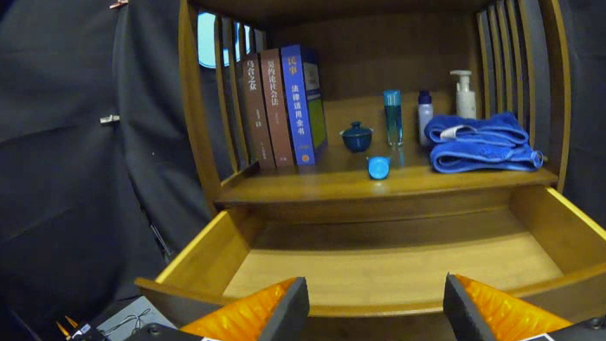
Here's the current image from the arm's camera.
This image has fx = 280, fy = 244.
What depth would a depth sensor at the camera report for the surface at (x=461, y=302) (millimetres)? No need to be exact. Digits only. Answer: 97
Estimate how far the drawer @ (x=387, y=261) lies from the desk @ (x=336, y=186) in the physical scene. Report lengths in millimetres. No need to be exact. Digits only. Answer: 147
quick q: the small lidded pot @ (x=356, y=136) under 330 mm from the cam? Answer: No
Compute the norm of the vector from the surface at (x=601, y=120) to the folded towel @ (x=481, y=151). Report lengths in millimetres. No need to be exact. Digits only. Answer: 773
